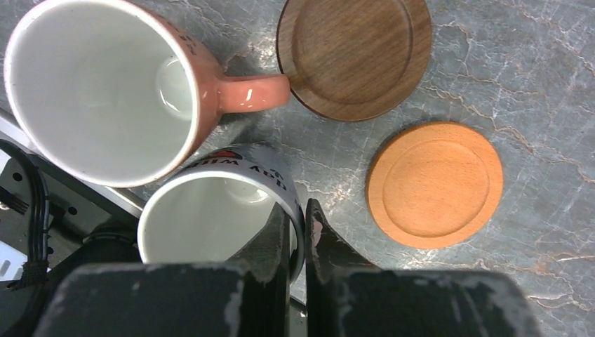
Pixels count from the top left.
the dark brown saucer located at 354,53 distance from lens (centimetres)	18
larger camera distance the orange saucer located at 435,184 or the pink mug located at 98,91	orange saucer
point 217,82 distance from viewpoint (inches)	5
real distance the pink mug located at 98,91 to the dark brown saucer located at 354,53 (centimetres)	13
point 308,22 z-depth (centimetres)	17
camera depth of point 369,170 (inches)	8
